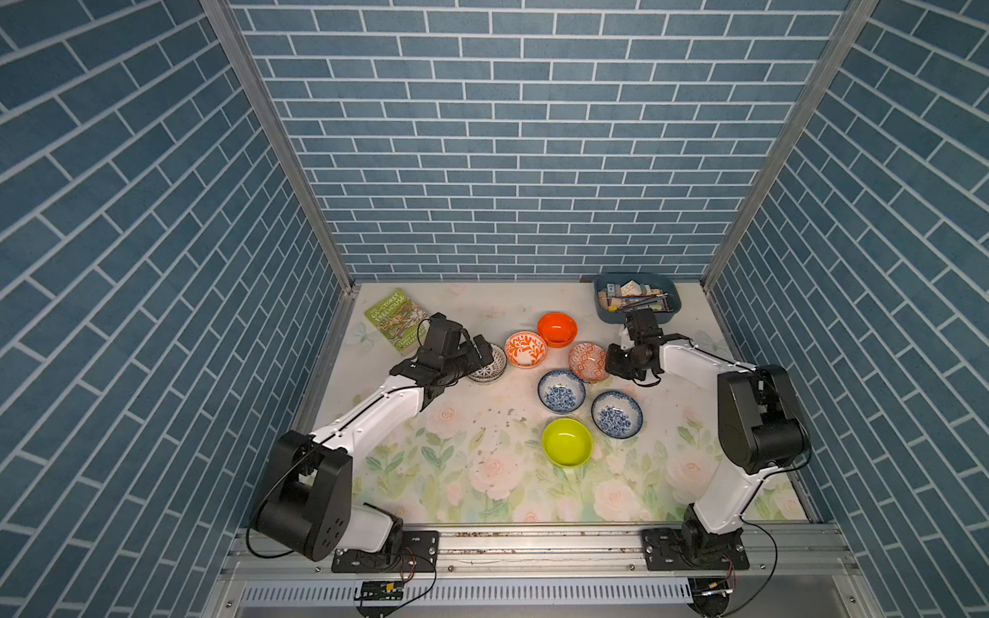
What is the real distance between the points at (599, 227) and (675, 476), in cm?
68.0
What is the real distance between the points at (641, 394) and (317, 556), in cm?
77.7
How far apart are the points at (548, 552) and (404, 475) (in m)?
0.347
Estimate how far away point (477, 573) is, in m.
0.736
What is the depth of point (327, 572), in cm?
73.3
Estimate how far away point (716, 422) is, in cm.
54.9
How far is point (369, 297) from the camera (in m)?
1.191
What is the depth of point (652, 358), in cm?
73.7
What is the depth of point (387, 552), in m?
0.657
